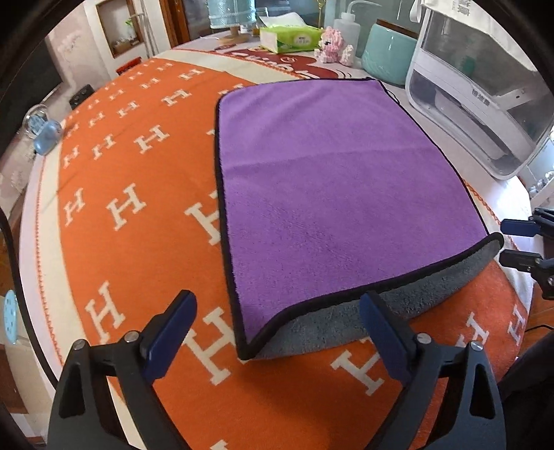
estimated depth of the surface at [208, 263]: 162 mm
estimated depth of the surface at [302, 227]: 167 mm
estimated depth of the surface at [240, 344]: 125 mm
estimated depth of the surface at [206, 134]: 227 mm
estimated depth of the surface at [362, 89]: 271 mm
